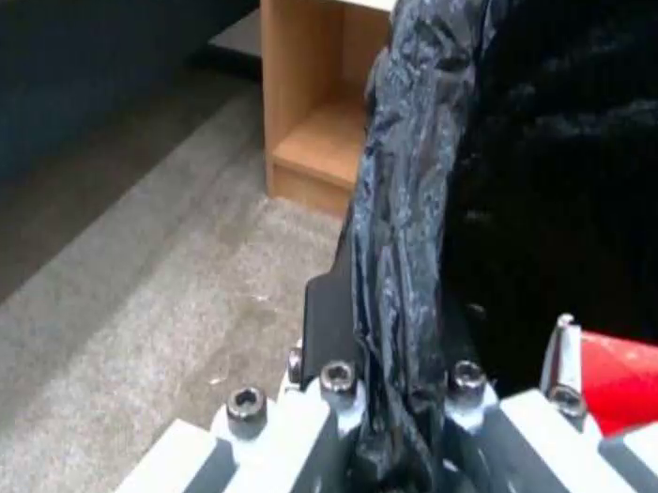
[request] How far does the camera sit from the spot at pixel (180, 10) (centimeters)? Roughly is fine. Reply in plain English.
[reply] Depth: 65cm.
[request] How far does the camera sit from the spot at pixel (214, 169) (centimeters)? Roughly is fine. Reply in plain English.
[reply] Depth: 87cm.
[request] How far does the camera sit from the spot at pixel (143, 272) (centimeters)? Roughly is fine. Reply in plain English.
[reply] Depth: 68cm.
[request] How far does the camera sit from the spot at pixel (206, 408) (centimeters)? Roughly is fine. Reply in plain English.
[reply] Depth: 54cm.
